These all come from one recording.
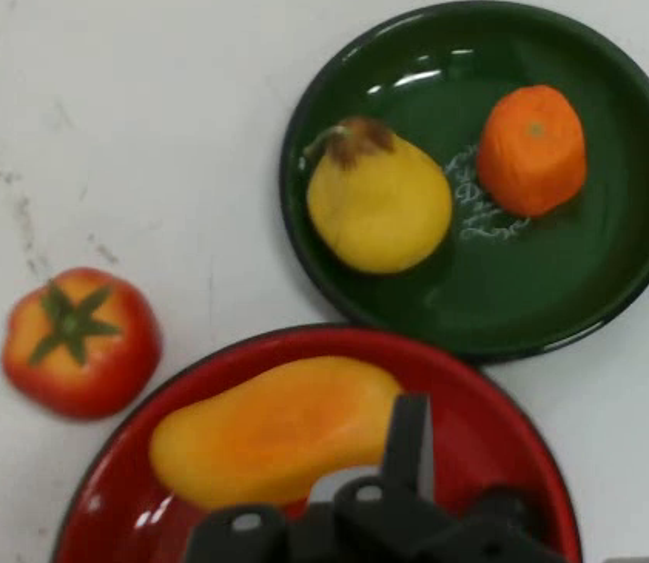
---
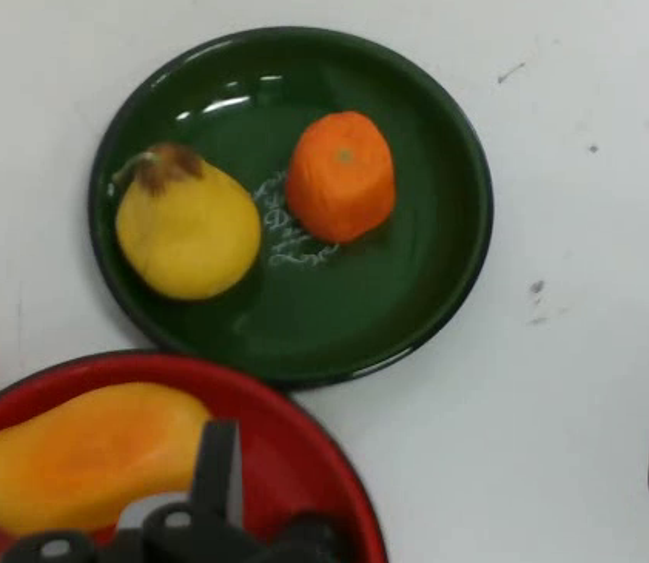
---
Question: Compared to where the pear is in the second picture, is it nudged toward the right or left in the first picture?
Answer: right

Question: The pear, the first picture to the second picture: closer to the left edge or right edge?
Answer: left edge

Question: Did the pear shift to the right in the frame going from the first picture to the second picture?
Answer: no

